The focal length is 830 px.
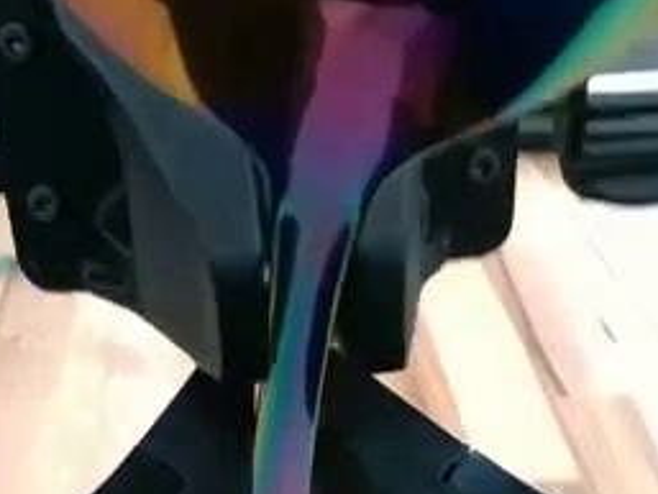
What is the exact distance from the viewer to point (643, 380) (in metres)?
0.423

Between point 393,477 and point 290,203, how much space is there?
27mm

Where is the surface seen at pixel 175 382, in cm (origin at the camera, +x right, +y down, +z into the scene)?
(-7.5, 6.6, 39.8)

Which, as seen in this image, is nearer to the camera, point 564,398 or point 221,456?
point 221,456

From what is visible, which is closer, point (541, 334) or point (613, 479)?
point (613, 479)

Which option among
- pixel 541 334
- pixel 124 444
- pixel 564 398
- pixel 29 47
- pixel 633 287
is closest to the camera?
pixel 29 47

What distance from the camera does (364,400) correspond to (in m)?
0.090

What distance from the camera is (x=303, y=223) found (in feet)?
0.268

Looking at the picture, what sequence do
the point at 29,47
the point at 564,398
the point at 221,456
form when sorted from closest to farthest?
the point at 221,456 → the point at 29,47 → the point at 564,398

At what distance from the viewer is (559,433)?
1.272 ft

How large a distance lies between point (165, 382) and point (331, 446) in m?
0.324

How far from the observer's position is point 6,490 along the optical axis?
334mm

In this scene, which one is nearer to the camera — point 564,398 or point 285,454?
point 285,454

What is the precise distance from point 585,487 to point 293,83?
32.7 cm

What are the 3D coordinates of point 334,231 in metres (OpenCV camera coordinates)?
(0.000, -0.002, 0.082)

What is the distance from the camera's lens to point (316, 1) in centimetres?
7.1

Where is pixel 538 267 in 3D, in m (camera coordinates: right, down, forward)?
(0.120, 0.012, 0.506)

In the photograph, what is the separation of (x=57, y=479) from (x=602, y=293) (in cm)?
31.0

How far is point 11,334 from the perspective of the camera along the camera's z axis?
0.421 metres

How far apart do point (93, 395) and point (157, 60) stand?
33.8cm

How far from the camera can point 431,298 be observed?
470 millimetres

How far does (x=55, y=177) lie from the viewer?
12.5 centimetres
